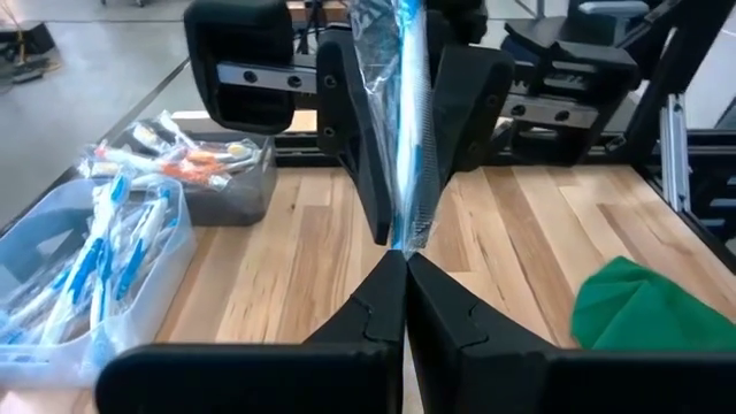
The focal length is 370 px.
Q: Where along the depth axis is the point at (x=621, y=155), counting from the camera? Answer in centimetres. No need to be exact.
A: About 55 centimetres.
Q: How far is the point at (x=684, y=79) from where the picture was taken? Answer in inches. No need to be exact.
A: About 19 inches.
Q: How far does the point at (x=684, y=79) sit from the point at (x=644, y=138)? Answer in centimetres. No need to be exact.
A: About 8 centimetres.
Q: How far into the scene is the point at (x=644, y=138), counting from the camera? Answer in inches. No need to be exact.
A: About 21 inches.
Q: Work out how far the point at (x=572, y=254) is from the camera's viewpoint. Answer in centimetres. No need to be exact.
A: About 42 centimetres.
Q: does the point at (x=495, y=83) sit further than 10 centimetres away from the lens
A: Yes.
